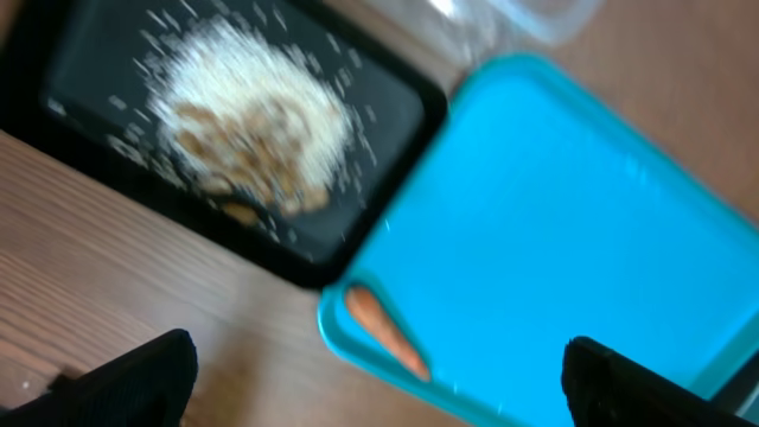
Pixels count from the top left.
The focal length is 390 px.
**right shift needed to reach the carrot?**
No

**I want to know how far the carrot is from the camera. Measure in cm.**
34.3

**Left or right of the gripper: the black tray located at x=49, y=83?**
left

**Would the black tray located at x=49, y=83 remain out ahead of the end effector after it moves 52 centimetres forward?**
No

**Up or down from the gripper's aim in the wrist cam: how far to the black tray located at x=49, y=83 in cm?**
up 3.6

